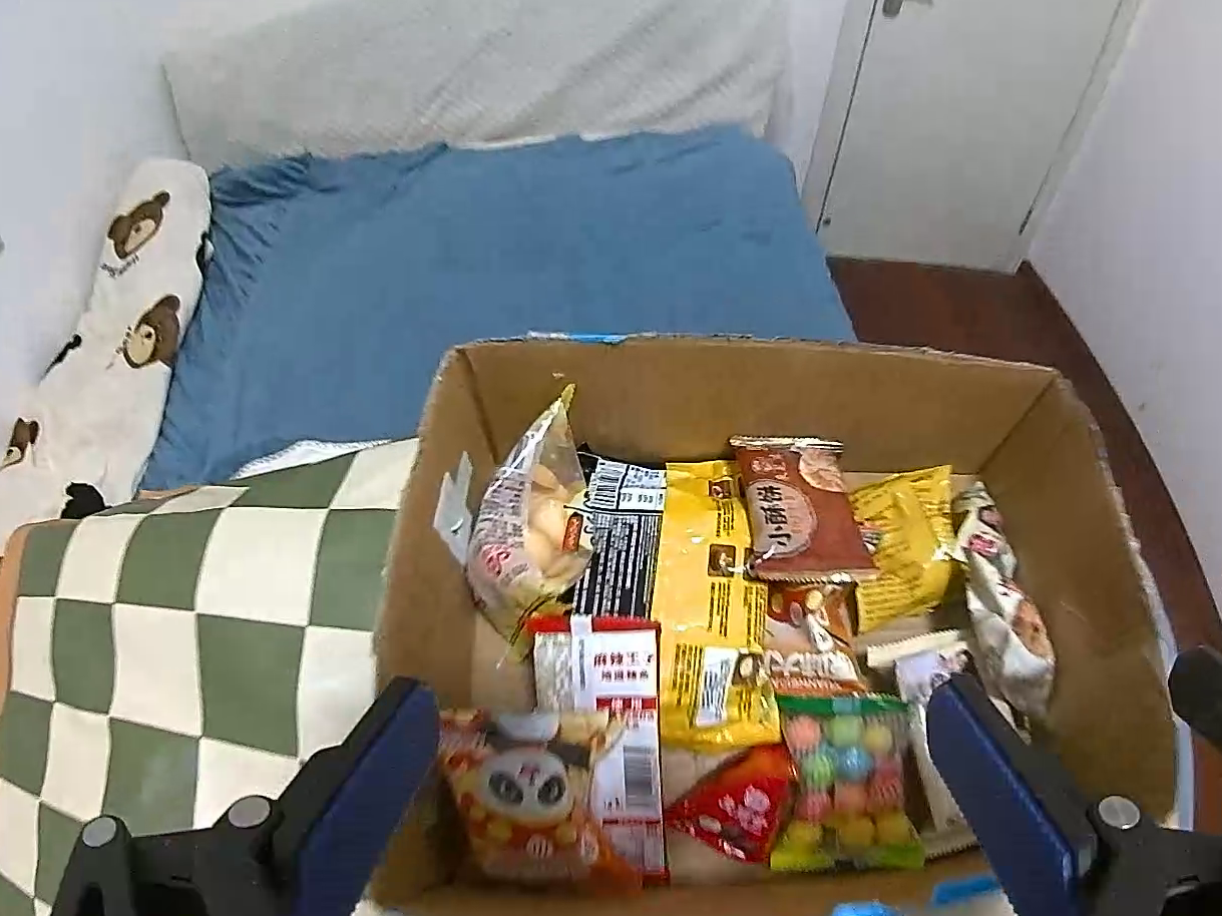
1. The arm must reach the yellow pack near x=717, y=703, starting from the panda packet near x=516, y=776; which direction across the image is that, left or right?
right
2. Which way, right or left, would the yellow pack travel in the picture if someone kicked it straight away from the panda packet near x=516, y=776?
right
